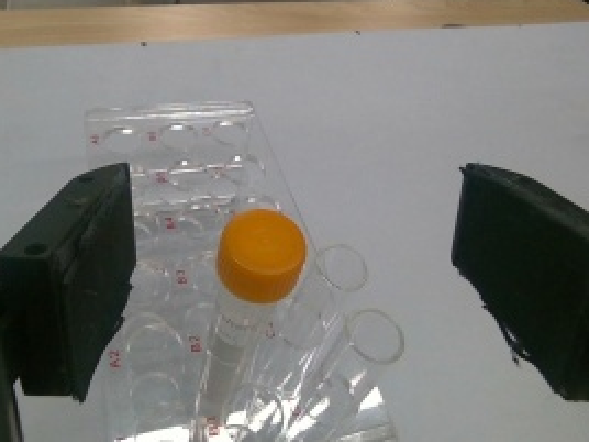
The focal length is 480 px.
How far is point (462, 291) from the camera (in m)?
0.260
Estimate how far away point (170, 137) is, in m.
0.210
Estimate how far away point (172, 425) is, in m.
0.131
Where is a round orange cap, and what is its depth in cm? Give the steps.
Pixel: (264, 249)
Edge pixels: (261, 210), (261, 302)
Span in pixels = 302 - 210 = 92 px
Physical span ≈ 2.2 cm
Depth = focal length × physical span / span in pixels = 480 × 2.2 / 92 = 11.5 cm
